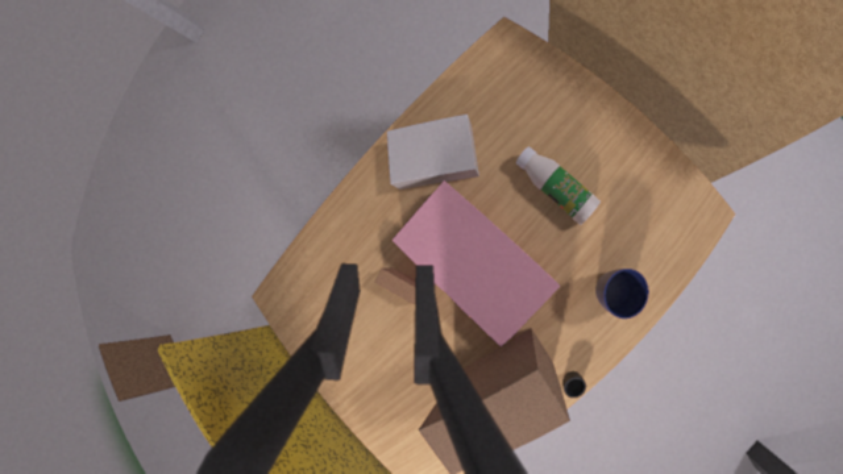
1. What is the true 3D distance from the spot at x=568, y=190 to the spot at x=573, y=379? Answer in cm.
Around 26.2 cm
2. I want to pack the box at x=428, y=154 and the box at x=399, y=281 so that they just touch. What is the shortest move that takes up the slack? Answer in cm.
Around 12.0 cm
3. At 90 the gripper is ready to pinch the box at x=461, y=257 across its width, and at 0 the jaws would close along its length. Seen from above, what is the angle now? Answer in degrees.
Around 43 deg
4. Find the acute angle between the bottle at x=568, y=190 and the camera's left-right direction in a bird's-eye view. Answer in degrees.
Around 43 deg
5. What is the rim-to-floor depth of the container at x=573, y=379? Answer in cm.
Around 2.4 cm
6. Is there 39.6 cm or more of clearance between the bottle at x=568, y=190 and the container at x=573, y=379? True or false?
False
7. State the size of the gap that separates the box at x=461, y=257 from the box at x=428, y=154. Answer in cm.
Around 1.2 cm
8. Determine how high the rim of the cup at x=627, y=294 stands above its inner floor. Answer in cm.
Around 6.0 cm
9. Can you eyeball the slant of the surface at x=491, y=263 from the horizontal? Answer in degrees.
Around 0 deg
